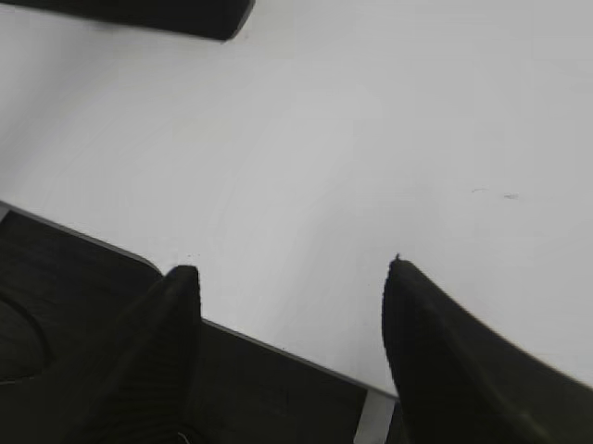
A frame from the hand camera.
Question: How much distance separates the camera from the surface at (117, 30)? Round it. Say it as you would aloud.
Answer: Thirty-five centimetres.

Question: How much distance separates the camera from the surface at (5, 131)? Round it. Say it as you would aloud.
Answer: Thirty-four centimetres.

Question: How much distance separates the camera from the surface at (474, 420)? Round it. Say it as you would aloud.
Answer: Seven centimetres.

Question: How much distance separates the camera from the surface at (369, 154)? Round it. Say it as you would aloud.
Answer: Twenty-nine centimetres.

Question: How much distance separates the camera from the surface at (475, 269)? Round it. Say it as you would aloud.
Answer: Twenty-six centimetres.

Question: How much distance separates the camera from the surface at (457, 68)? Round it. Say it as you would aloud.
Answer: Thirty-two centimetres.

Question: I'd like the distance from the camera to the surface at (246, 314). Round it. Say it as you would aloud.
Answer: Twenty-five centimetres.

